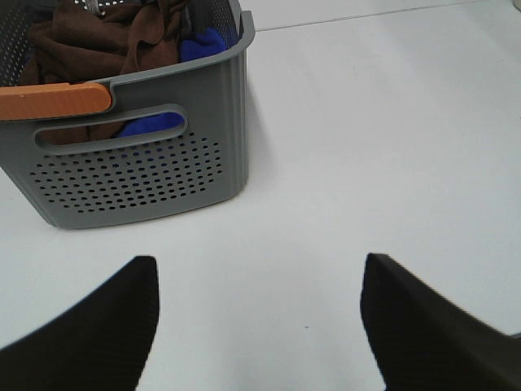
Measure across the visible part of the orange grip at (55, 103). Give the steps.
Physical span ≈ 2.4 cm
Edges: (54, 84), (56, 117)
Span in the image = √((56 - 54)² + (117 - 84)²) = 33 px
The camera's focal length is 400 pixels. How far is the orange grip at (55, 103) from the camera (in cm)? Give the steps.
Distance = focal length · physical span / span in the image = 400 · 2.4 / 33 = 29.1 cm
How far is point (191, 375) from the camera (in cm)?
33.9
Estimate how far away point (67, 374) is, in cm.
6.6
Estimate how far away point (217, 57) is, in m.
0.31
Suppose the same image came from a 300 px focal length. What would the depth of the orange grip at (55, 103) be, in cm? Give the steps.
Distance = focal length · physical span / span in the image = 300 · 2.4 / 33 = 21.8 cm
